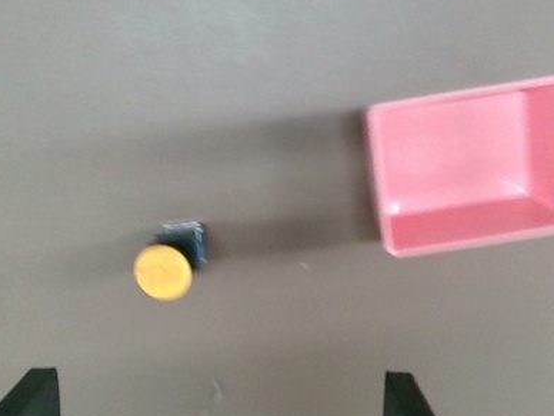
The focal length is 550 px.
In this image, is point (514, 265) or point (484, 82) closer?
point (484, 82)

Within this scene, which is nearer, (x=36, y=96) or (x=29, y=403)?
(x=29, y=403)

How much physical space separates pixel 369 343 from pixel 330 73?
0.23 meters

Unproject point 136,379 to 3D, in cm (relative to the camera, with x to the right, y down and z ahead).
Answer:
(-12.5, 15.2, 49.3)

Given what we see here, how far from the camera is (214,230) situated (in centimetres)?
46.1

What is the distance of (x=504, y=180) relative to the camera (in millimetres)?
459

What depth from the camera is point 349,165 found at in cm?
45.1

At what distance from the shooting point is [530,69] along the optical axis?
43.6 centimetres

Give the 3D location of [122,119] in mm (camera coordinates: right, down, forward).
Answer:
(-124, -71, 436)

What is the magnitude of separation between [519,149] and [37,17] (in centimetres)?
39.6

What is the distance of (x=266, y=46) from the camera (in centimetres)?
42.5

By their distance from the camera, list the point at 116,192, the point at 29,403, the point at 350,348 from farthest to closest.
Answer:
1. the point at 350,348
2. the point at 116,192
3. the point at 29,403

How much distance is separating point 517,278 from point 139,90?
0.35 m

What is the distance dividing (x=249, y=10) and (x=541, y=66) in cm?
23.5

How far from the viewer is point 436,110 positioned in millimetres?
441

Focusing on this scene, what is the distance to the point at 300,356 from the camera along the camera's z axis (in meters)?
0.49

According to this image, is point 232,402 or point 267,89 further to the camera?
point 232,402

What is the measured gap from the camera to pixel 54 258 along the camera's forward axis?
46.3 centimetres

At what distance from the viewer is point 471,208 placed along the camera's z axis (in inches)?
17.91

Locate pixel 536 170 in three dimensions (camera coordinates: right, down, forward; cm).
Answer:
(20.7, -3.0, 44.3)

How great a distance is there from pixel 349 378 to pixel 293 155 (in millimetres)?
207

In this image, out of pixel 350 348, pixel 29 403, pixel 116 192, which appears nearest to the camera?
pixel 29 403

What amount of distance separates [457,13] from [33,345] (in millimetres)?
449
